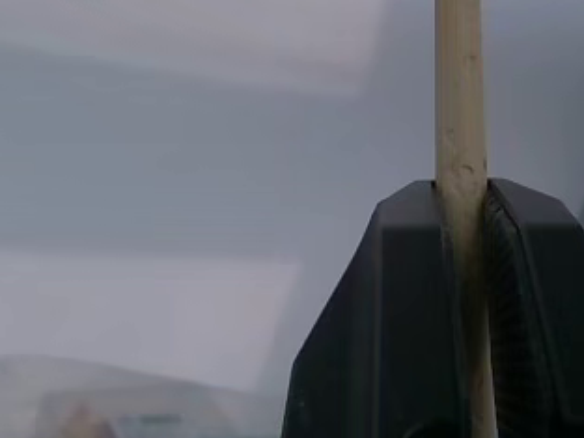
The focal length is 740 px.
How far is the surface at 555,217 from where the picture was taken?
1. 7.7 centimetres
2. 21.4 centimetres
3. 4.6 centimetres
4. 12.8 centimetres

1.

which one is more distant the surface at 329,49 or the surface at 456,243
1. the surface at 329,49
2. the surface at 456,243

1.

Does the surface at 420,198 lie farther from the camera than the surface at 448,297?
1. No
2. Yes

2.

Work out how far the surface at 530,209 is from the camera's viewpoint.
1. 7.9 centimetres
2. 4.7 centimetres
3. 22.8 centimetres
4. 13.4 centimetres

1.

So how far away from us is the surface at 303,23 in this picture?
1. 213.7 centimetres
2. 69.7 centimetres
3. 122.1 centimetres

2.

